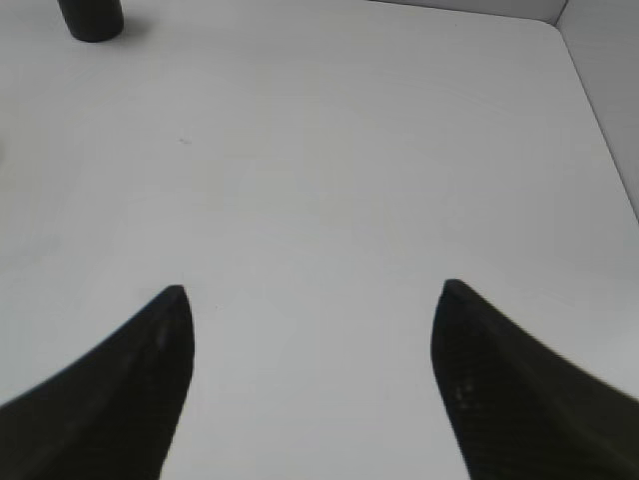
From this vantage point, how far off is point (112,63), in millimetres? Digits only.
487
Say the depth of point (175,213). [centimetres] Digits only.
38.7
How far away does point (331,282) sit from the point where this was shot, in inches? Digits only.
14.2
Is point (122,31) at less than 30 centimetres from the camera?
no
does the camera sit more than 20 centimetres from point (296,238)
yes
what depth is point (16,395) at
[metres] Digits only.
0.299
